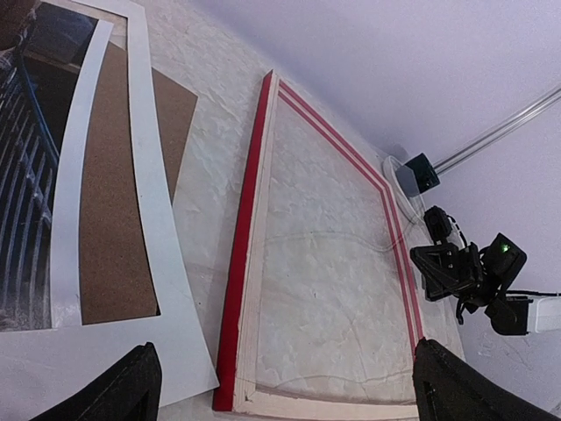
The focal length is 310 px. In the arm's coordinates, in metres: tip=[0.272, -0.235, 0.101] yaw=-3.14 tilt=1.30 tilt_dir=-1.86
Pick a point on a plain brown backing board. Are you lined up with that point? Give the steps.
Plain brown backing board: pixel (116, 280)
Going straight down, the gripper lands at: (165, 383)
Offset right in the picture ≈ -0.040 m
Offset up in the picture ≈ 0.048 m
Picture right, in the arm's axes = (cos(yaw), sin(yaw)) = (cos(-3.14), sin(-3.14)) = (-1.000, -0.002)
Picture up, in the arm's axes = (-sin(yaw), cos(yaw)) = (0.002, -1.000)
Move = offset right · picture right + offset up · picture up = -0.040 · (-1.000, -0.002) + 0.048 · (0.002, -1.000) = (0.040, -0.048) m
New position = tip + move = (0.272, -0.235) + (0.040, -0.048) = (0.312, -0.283) m
Distance to move = √(0.040² + (-0.048)²) = 0.062 m
Lined up (within 0.02 m)? 0.062 ≥ 0.02, so no
